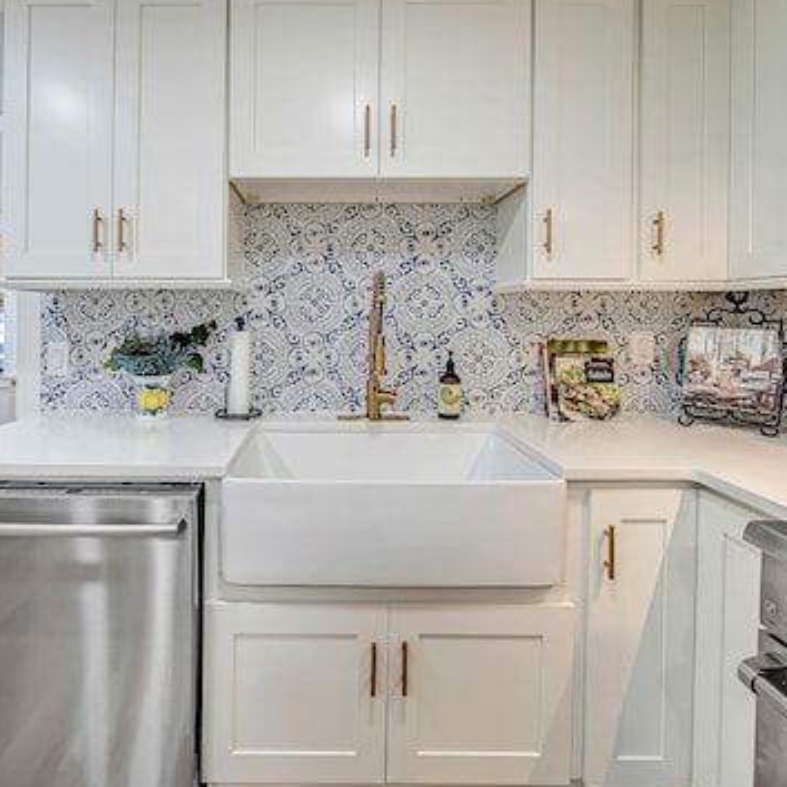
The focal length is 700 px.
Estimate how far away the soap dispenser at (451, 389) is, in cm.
220.9
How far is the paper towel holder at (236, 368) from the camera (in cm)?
222.1
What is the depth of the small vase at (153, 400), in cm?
214.5
